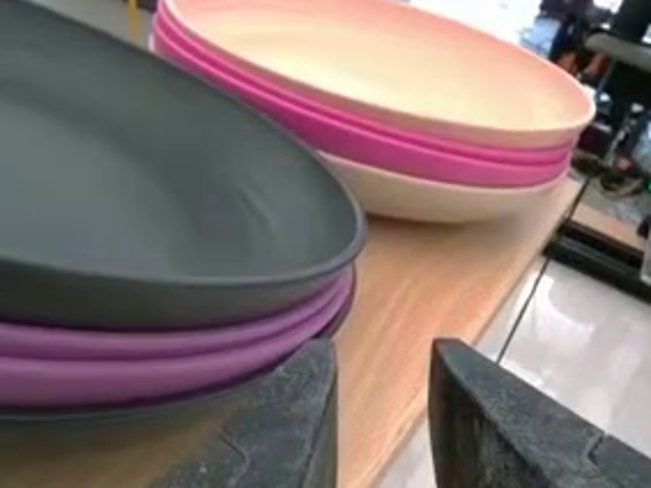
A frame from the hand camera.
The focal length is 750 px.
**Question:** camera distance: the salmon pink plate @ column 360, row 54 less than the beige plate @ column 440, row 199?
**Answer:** No.

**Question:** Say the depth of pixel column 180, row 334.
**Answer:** The depth is 14.5 centimeters.

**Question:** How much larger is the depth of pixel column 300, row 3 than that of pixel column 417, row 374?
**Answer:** That's about 16.3 centimeters.

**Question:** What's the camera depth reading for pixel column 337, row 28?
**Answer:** The camera is 39.1 centimeters from pixel column 337, row 28.

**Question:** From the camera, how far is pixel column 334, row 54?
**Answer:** 38.2 centimeters, roughly.

